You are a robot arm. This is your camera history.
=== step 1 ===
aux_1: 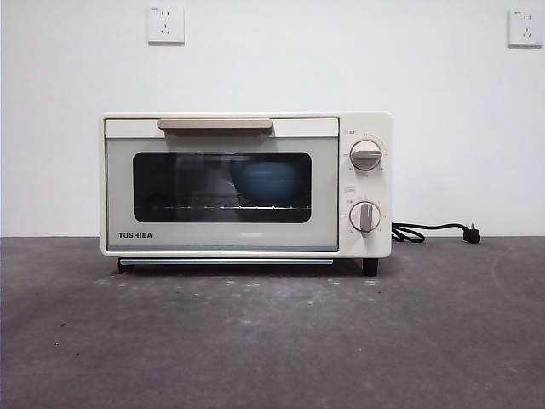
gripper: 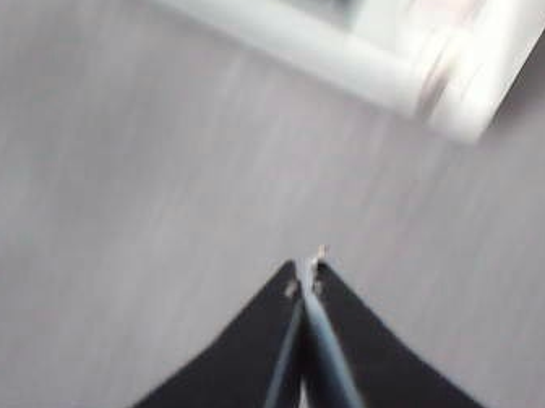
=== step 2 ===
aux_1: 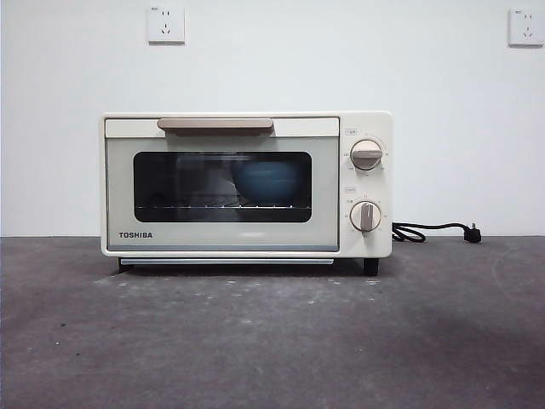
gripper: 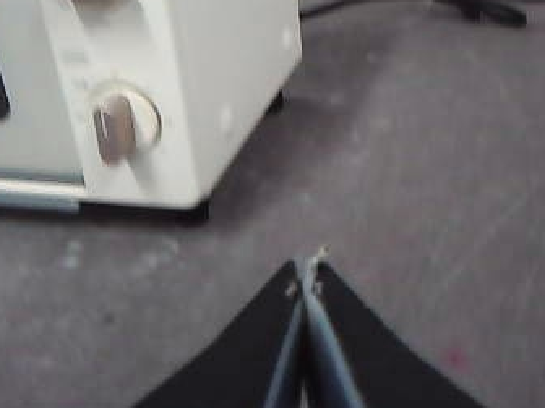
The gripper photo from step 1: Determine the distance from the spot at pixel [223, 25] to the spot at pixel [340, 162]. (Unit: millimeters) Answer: 159 mm
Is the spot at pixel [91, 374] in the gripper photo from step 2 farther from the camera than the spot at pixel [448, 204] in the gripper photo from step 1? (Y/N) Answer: N
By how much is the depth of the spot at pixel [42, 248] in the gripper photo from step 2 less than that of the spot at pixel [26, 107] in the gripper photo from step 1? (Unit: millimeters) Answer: 169 mm
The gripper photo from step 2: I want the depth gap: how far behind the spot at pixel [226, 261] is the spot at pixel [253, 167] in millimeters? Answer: 80 mm
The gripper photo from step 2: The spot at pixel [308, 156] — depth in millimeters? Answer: 469 mm
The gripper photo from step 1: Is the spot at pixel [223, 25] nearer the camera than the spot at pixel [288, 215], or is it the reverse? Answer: the spot at pixel [288, 215]
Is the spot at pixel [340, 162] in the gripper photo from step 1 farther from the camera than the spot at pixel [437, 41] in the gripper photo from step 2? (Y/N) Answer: N
